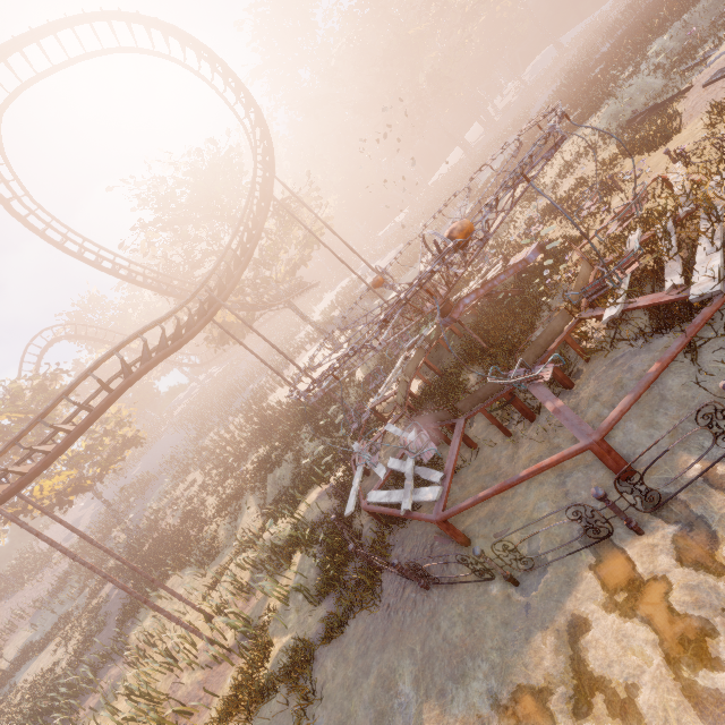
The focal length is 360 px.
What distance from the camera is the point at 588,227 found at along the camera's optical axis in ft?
39.7

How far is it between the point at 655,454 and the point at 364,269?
2053 inches

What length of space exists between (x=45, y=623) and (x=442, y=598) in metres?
40.6

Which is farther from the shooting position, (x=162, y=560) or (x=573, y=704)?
(x=162, y=560)

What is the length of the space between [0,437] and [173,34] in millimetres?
28466

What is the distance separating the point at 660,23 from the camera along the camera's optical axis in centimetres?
2078

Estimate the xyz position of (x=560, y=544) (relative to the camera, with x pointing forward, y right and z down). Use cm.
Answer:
(566, 308, 284)

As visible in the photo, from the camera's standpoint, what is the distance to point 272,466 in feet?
71.6

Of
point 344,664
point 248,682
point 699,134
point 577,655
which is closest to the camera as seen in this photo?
point 577,655

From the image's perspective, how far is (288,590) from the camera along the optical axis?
11.8 metres

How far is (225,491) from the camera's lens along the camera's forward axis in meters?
26.8

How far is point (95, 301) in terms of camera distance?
2598 inches

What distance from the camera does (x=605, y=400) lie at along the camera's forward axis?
6.73 meters

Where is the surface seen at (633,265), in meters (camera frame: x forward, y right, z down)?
(6.46, 4.84, -1.73)

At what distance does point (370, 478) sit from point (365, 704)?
6.46 m

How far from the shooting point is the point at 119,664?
17.8 meters

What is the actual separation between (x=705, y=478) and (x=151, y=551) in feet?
106

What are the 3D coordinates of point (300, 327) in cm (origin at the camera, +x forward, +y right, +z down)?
(5662, -964, -540)

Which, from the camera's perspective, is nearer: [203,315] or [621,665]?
[621,665]

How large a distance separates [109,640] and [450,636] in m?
23.8

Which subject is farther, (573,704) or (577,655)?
(577,655)

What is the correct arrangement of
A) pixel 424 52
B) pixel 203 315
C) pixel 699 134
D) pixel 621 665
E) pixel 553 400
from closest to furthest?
1. pixel 621 665
2. pixel 553 400
3. pixel 699 134
4. pixel 203 315
5. pixel 424 52

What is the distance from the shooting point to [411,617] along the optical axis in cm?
695
